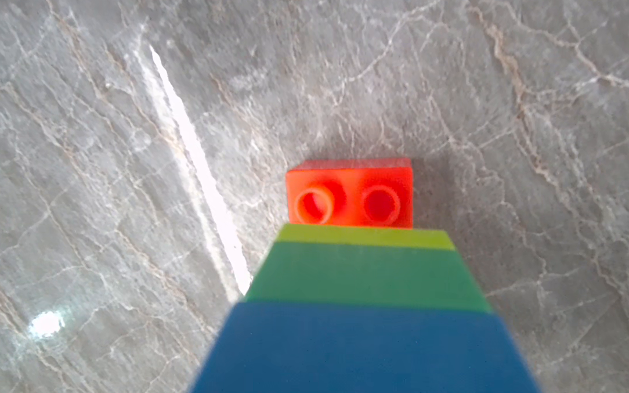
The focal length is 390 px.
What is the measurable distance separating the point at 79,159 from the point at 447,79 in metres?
0.112

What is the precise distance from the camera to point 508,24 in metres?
0.102

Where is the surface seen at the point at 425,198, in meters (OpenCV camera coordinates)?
(0.033, 0.001, 0.113)

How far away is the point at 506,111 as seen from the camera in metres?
0.105

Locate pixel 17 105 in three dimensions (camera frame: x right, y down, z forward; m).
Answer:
(-0.090, -0.025, 0.130)

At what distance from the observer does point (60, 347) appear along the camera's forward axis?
14.6 centimetres

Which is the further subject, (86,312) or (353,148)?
(86,312)

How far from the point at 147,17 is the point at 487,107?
0.096 metres

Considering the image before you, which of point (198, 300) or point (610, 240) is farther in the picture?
point (198, 300)

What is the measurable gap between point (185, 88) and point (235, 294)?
0.198 ft

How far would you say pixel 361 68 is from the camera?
110 millimetres

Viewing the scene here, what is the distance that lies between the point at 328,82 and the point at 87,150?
7.7 cm

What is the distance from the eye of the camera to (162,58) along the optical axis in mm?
120

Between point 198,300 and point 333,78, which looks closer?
point 333,78

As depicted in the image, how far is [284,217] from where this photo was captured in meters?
0.122

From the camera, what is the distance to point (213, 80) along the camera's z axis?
11.8 cm

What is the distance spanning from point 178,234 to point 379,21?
8.4 centimetres

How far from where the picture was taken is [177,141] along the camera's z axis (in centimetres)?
12.3

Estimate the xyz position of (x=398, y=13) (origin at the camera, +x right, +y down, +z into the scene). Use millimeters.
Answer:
(22, -44, 106)

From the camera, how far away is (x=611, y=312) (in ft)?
0.357

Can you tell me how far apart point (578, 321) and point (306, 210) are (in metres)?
0.090
